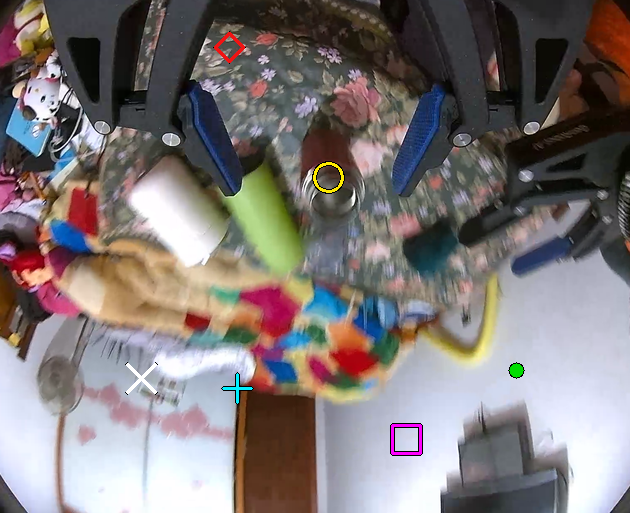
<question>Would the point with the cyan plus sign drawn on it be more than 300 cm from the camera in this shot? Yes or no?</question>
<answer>No</answer>
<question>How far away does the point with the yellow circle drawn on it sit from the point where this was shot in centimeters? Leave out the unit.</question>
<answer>21.9</answer>
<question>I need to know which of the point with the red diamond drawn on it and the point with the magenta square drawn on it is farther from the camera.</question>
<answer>point with the magenta square drawn on it</answer>
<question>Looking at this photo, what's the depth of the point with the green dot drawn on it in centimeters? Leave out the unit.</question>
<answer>90.5</answer>
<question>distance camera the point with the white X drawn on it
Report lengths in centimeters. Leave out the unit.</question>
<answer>133.9</answer>
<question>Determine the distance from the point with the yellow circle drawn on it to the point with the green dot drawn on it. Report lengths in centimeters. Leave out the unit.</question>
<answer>137.5</answer>
